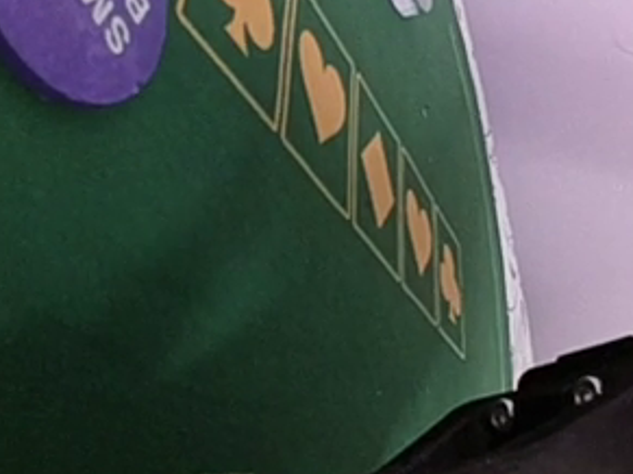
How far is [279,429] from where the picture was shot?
0.15 m

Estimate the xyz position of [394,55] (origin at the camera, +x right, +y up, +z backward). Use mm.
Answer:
(30, 70, -278)

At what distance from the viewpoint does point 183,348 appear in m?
0.12

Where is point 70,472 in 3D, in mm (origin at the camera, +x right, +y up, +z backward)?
(-33, -31, -91)

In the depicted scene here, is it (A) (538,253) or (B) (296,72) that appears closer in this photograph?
(B) (296,72)

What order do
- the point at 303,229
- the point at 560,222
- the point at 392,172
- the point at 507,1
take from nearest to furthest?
the point at 303,229, the point at 392,172, the point at 507,1, the point at 560,222

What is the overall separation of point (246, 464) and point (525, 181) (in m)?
0.49

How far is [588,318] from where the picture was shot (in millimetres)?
607

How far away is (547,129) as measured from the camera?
56.1cm

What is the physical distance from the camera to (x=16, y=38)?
3.50 inches

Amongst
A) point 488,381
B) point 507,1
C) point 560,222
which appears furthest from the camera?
point 560,222

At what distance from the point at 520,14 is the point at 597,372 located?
466mm

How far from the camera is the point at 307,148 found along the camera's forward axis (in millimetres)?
183

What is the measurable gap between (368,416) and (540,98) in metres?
0.42

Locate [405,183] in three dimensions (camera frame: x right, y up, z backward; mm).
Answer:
(32, 19, -263)

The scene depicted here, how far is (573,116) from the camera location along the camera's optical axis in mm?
552

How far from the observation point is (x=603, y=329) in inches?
23.85

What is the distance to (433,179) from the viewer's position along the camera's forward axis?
1.020 feet

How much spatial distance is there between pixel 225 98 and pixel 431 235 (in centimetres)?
16.1

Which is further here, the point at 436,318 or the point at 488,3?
the point at 488,3

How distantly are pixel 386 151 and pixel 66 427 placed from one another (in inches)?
6.83

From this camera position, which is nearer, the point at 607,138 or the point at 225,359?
the point at 225,359

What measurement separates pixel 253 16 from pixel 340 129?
53 mm
